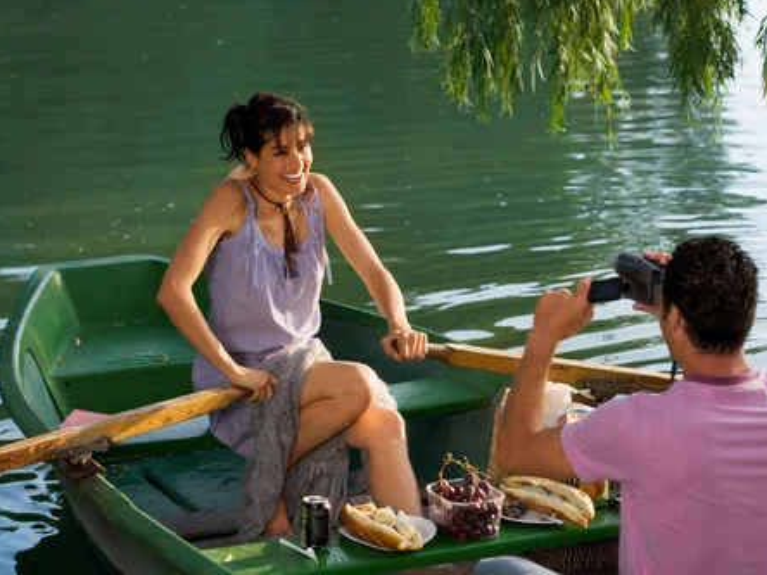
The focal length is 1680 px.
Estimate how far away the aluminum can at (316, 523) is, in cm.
484.8
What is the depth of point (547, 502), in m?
5.039
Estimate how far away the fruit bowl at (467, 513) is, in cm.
490.2
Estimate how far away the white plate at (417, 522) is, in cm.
492.2
